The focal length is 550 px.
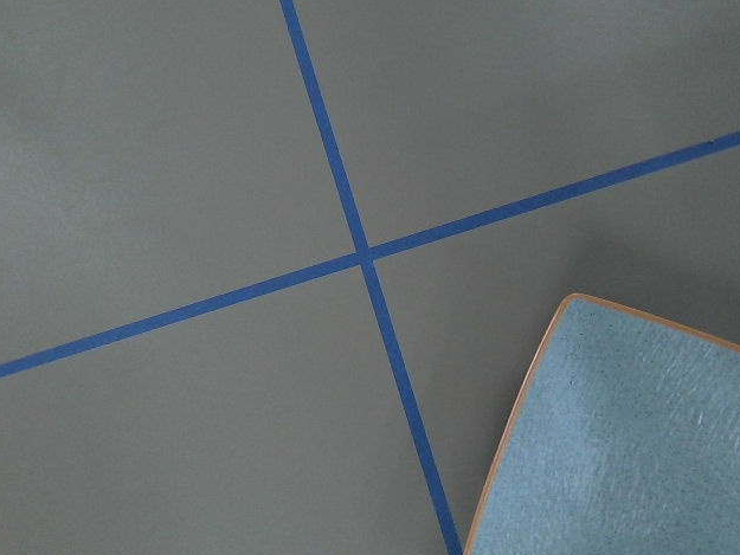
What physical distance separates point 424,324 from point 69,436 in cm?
28.9

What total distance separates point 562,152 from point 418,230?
0.124 meters

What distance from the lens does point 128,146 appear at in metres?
0.446

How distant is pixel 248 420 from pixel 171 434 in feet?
0.200

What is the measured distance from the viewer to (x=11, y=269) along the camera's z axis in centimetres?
44.4

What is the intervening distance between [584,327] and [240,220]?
0.262m

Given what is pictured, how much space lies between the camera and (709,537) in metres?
0.339

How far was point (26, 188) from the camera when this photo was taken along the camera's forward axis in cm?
45.0

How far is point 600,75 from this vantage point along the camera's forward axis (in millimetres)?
419

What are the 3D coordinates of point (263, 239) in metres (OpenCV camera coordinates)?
(-0.083, -0.030, 0.429)

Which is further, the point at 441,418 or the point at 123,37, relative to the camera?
the point at 123,37

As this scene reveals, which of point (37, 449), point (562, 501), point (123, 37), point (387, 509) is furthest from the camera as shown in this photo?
point (123, 37)

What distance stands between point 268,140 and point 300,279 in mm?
115

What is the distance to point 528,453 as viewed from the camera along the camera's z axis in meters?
0.344

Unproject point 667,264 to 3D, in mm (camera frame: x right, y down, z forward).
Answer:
(217, -9, 401)

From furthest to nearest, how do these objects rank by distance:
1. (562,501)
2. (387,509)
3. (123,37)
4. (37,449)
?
(123,37)
(37,449)
(387,509)
(562,501)

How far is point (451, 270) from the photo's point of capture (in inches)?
16.30

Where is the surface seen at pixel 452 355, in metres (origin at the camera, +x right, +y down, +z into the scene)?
(0.061, 0.058, 0.408)

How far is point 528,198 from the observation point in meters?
0.415

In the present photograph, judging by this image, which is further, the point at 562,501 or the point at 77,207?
the point at 77,207

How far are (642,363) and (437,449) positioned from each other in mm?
152

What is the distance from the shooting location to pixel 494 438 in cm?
39.8

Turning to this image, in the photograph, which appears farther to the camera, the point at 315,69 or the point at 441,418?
the point at 315,69
